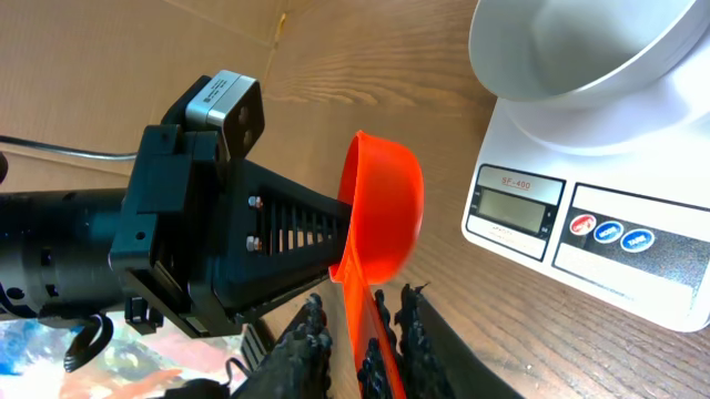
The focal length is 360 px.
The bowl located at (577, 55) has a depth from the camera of 215 millimeters.
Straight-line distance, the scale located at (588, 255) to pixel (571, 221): 22 millimeters.
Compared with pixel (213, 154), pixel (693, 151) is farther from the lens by 30 millimeters.
